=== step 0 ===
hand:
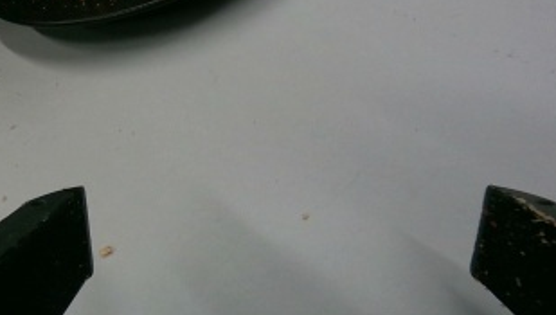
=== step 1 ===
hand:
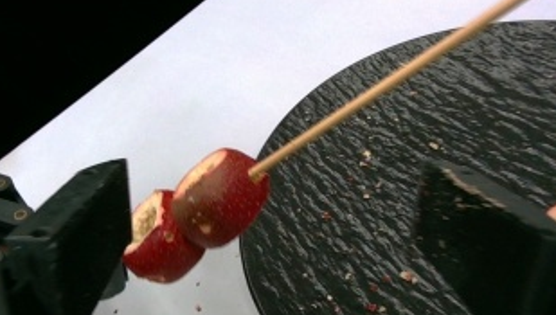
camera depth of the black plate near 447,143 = 20.0 cm
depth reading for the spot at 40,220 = 6.5 cm
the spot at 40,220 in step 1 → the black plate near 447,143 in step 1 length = 18.4 cm
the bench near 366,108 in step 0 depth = 15.2 cm
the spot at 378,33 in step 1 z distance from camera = 30.4 cm
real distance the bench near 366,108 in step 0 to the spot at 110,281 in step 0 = 10.9 cm
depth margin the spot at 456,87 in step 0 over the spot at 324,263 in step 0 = 3.4 cm
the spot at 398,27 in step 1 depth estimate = 29.8 cm
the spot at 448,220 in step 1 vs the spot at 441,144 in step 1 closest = the spot at 448,220 in step 1
